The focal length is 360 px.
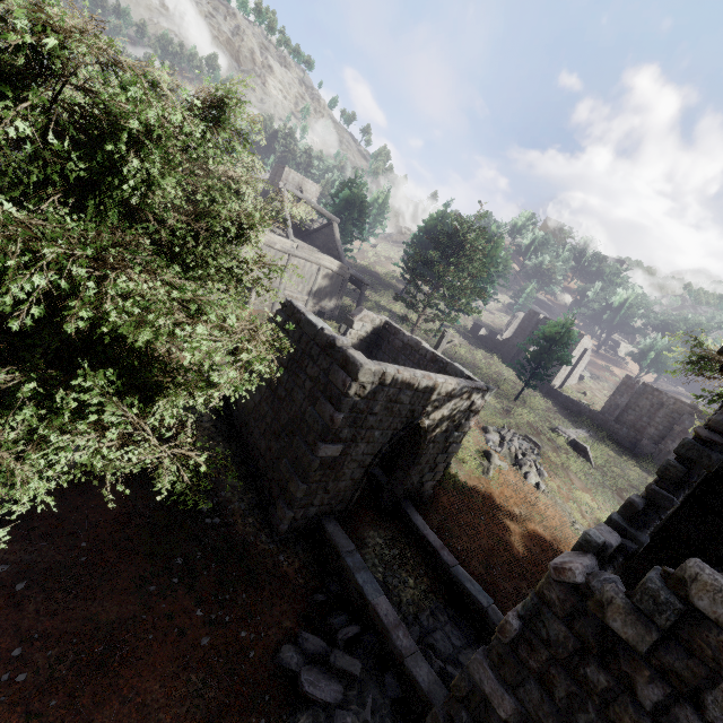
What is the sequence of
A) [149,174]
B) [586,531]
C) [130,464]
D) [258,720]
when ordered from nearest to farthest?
[130,464]
[149,174]
[586,531]
[258,720]

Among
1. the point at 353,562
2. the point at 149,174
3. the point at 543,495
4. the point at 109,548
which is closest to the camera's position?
the point at 149,174

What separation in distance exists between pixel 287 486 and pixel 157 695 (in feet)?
13.9

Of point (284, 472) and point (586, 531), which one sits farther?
point (284, 472)

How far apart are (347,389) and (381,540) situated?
555cm

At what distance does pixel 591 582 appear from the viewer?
4.28 metres

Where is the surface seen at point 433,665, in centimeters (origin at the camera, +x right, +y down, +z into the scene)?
(150, 638, 757)

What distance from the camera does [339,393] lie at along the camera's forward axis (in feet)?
26.9

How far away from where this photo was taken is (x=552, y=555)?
1423cm

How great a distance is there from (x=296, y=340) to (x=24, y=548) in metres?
6.72

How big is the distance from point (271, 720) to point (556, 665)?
201 inches

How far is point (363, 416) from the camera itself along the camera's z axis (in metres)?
8.71

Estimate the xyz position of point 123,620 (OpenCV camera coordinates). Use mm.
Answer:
(-4140, 4513, 6293)

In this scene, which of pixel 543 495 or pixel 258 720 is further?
pixel 543 495

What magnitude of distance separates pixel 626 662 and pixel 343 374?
20.0ft

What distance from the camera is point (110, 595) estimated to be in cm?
651

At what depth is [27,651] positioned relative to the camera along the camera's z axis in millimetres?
5469

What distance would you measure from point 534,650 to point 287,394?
7.21 metres

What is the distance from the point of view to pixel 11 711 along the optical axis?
4922mm

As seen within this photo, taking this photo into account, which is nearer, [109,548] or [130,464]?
[130,464]

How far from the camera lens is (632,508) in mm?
6031

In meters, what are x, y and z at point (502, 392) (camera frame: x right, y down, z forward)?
(11.58, 2.56, 29.77)

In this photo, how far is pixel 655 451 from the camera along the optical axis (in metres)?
30.8
